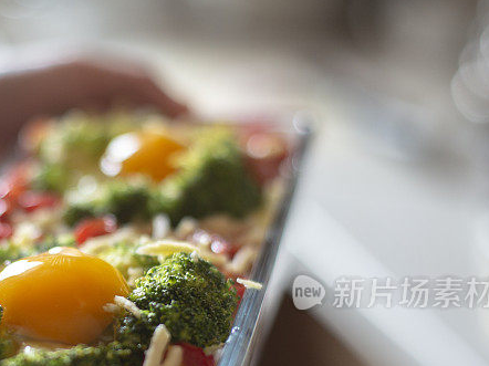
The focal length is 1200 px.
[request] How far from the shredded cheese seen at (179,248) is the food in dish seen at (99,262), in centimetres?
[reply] approx 4.1cm
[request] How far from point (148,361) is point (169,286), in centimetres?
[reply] approx 3.4cm
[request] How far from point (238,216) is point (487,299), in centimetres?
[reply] approx 19.1cm
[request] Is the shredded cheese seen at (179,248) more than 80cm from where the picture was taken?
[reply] No
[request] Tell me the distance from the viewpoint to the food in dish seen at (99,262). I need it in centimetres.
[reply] 46.5cm or so.
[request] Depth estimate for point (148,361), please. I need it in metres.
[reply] Somewhere near 0.424m.
